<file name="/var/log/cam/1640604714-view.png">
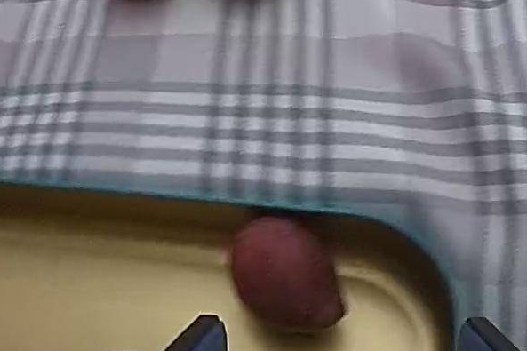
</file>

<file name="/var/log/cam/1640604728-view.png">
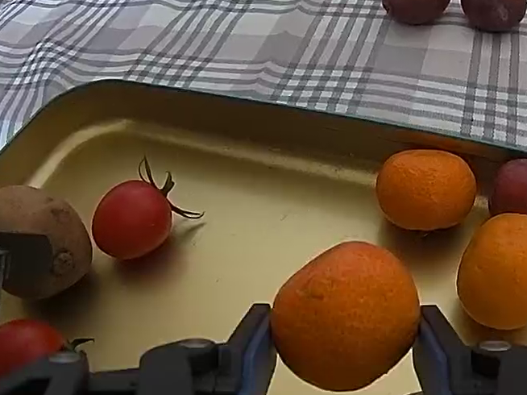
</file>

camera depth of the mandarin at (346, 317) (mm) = 121
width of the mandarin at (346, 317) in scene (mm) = 34
